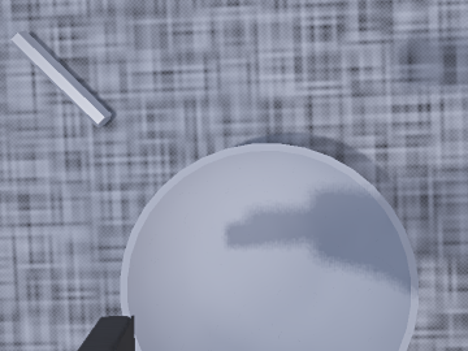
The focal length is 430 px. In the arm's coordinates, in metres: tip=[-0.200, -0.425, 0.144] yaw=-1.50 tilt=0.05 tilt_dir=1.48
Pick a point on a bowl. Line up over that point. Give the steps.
Bowl: at (269, 273)
Where the gripper would land: (291, 248)
Offset right in the picture ~ -0.011 m
Offset up in the picture ~ -0.012 m
Picture right, in the arm's axes = (cos(yaw), sin(yaw)) = (cos(-1.50), sin(-1.50)) = (0.071, -0.997)
Picture up, in the arm's axes = (-sin(yaw), cos(yaw)) = (0.997, 0.071)
Move = offset right * picture right + offset up * picture up = -0.011 * (0.071, -0.997) + (-0.012) * (0.997, 0.071) = (-0.013, 0.010) m
New position = tip + move = (-0.200, -0.425) + (-0.013, 0.010) = (-0.213, -0.415) m
Length of the move = sqrt((-0.013)**2 + 0.010**2) = 0.016 m
Lined up before the move (within 0.02 m)? 0.016 < 0.02, so yes
